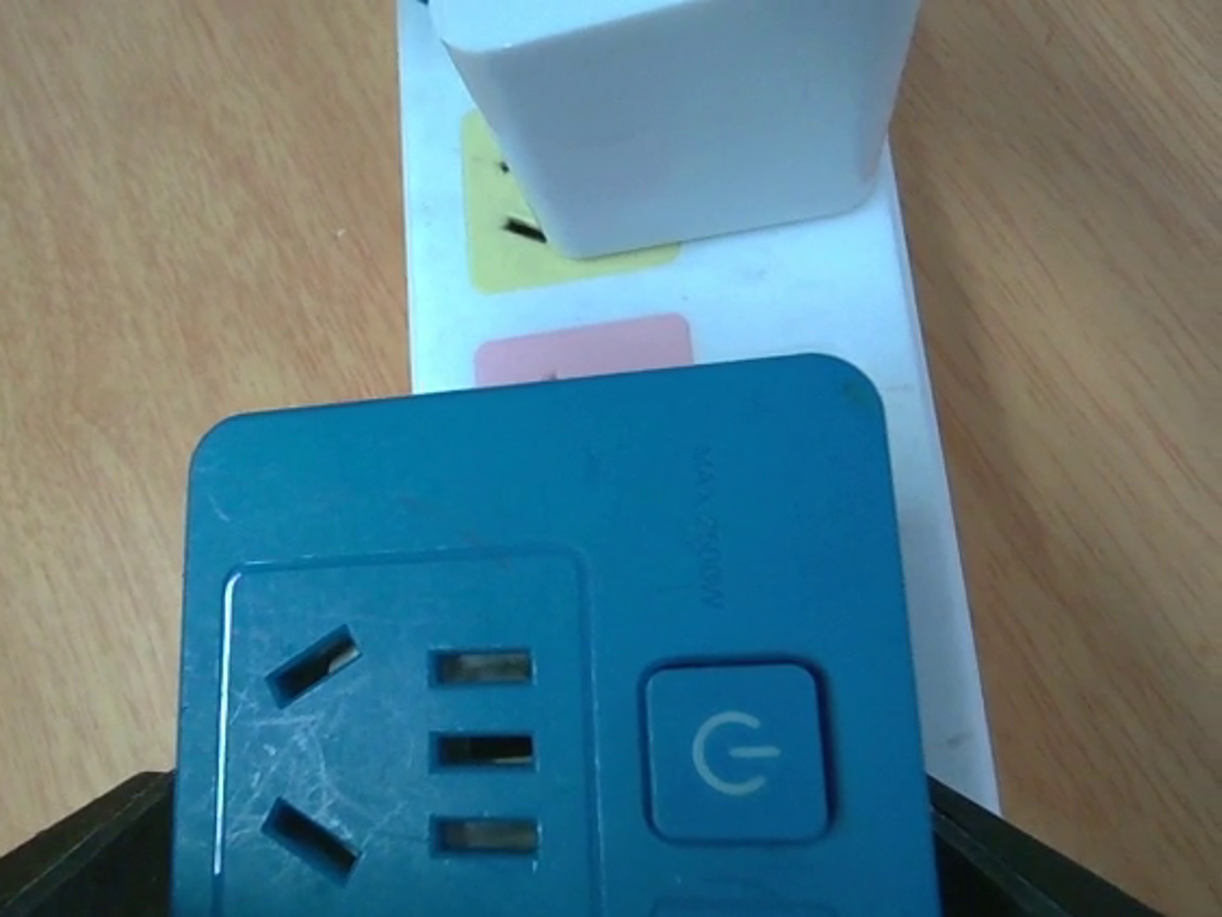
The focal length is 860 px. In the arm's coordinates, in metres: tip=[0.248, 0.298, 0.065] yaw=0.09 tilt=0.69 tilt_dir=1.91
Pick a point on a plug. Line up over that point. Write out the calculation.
Plug: at (551, 725)
Going straight down, the gripper lands at: (528, 816)
Error right in the picture ≈ 0.009 m
Error up in the picture ≈ 0.010 m
Picture right, in the arm's axes = (cos(yaw), sin(yaw)) = (cos(0.09), sin(0.09)) = (0.996, 0.090)
Picture up, in the arm's axes = (-sin(yaw), cos(yaw)) = (-0.090, 0.996)
Move = error right × picture right + error up × picture up = 0.009 × (0.996, 0.090) + 0.010 × (-0.090, 0.996) = (0.008, 0.011) m
Goal = tip + move = (0.248, 0.298) + (0.008, 0.011) = (0.256, 0.309) m
Distance to move = √(0.008² + 0.011²) = 0.014 m
Lined up already (within 0.02 m)? 0.014 < 0.02, so yes
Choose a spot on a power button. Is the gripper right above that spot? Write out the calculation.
Power button: at (737, 770)
Going straight down, the gripper lands at: (528, 816)
Error right in the picture ≈ 0.023 m
Error up in the picture ≈ 0.007 m
Picture right, in the arm's axes = (cos(yaw), sin(yaw)) = (cos(0.09), sin(0.09)) = (0.996, 0.090)
Picture up, in the arm's axes = (-sin(yaw), cos(yaw)) = (-0.090, 0.996)
Move = error right × picture right + error up × picture up = 0.023 × (0.996, 0.090) + 0.007 × (-0.090, 0.996) = (0.022, 0.009) m
Goal = tip + move = (0.248, 0.298) + (0.022, 0.009) = (0.270, 0.307) m
Distance to move = √(0.022² + 0.009²) = 0.024 m
Lined up (within 0.02 m)? 0.024 ≥ 0.02, so no
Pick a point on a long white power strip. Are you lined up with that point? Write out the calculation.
Long white power strip: at (501, 308)
Going straight down, the gripper lands at: (528, 816)
Error right in the picture ≈ -0.008 m
Error up in the picture ≈ 0.073 m
Picture right, in the arm's axes = (cos(yaw), sin(yaw)) = (cos(0.09), sin(0.09)) = (0.996, 0.090)
Picture up, in the arm's axes = (-sin(yaw), cos(yaw)) = (-0.090, 0.996)
Move = error right × picture right + error up × picture up = -0.008 × (0.996, 0.090) + 0.073 × (-0.090, 0.996) = (-0.015, 0.072) m
Goal = tip + move = (0.248, 0.298) + (-0.015, 0.072) = (0.233, 0.370) m
Distance to move = √((-0.015)² + 0.072²) = 0.074 m
Lined up (within 0.02 m)? 0.074 ≥ 0.02, so no
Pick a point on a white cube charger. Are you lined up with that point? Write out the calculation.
White cube charger: at (651, 120)
Going straight down, the gripper lands at: (528, 816)
Error right in the picture ≈ 0.018 m
Error up in the picture ≈ 0.075 m
Picture right, in the arm's axes = (cos(yaw), sin(yaw)) = (cos(0.09), sin(0.09)) = (0.996, 0.090)
Picture up, in the arm's axes = (-sin(yaw), cos(yaw)) = (-0.090, 0.996)
Move = error right × picture right + error up × picture up = 0.018 × (0.996, 0.090) + 0.075 × (-0.090, 0.996) = (0.011, 0.076) m
Goal = tip + move = (0.248, 0.298) + (0.011, 0.076) = (0.259, 0.374) m
Distance to move = √(0.011² + 0.076²) = 0.077 m
Lined up (within 0.02 m)? 0.077 ≥ 0.02, so no
